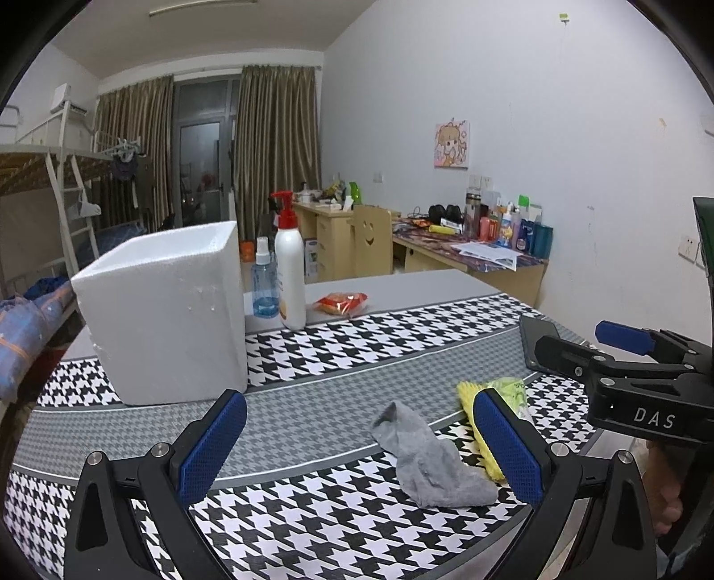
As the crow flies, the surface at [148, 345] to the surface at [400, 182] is 205.8 cm.
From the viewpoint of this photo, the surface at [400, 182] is 192.1 cm away.
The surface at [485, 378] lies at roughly 31.4 cm from the camera.
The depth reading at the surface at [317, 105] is 308.8 cm.
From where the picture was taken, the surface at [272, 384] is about 29.5 cm away.
